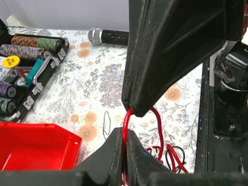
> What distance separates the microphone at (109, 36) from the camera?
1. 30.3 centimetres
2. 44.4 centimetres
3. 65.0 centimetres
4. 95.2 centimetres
3. 65.0 centimetres
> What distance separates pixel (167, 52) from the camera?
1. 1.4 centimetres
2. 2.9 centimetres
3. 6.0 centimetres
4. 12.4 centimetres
4. 12.4 centimetres
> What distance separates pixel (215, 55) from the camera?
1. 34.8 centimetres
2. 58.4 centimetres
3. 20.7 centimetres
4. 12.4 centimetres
2. 58.4 centimetres
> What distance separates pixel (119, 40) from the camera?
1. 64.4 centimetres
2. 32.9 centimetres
1. 64.4 centimetres
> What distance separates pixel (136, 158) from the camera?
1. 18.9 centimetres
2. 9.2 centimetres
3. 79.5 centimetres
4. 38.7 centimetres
2. 9.2 centimetres
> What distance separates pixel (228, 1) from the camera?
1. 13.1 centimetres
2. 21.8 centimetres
1. 13.1 centimetres
